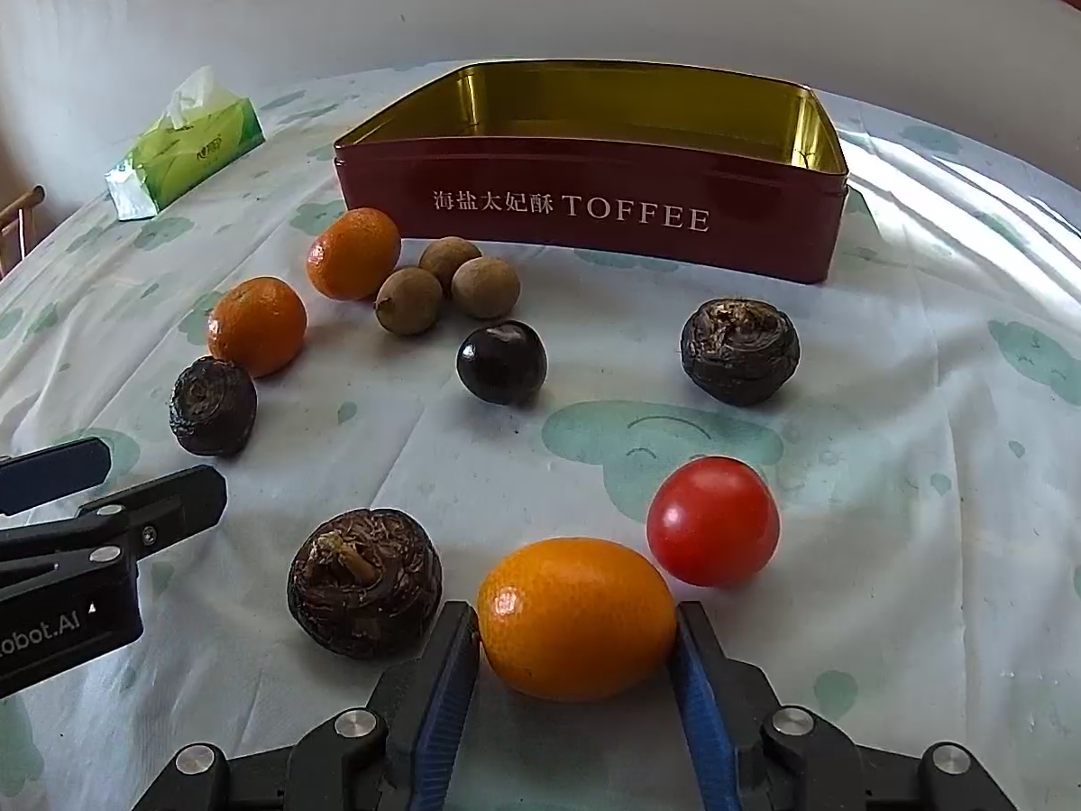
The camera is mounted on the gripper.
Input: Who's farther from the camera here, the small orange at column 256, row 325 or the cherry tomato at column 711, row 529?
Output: The small orange is deeper.
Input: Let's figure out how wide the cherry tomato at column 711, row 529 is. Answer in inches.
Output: Somewhere near 1.2 inches.
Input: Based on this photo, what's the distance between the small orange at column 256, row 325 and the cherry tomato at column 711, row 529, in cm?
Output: It comes to 16.7 centimeters.
